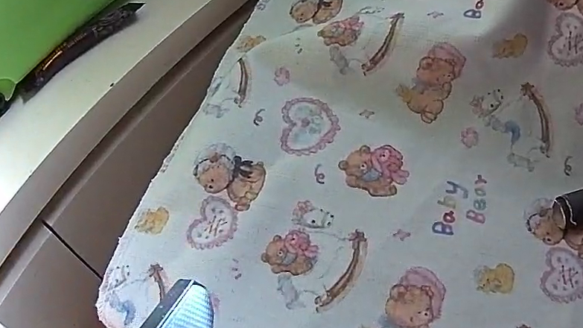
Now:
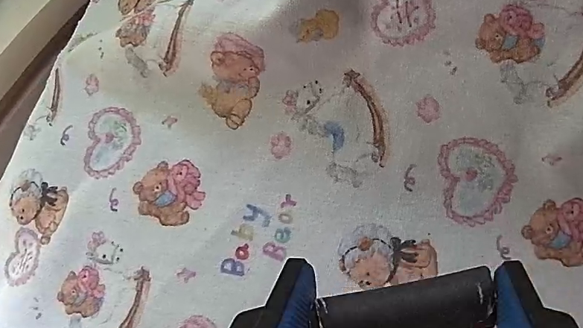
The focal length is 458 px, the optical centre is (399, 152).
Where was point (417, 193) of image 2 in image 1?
[572, 177]
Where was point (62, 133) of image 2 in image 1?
[255, 114]
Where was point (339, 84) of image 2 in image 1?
[517, 93]
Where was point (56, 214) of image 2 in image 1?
[253, 185]
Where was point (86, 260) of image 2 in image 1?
[293, 225]
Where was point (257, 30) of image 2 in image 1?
[470, 43]
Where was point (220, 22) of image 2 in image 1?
[435, 34]
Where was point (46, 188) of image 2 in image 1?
[239, 162]
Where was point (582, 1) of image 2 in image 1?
out of view
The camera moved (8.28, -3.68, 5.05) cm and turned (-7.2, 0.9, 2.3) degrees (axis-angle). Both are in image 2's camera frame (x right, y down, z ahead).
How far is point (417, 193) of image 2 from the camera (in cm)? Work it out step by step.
Same point in image 1: (572, 177)
Lens distortion: too large to triangulate
Estimated depth ≈ 18.7 cm
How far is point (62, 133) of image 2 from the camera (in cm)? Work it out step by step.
Same point in image 1: (255, 114)
Lens distortion: too large to triangulate
Estimated depth ≈ 18.0 cm
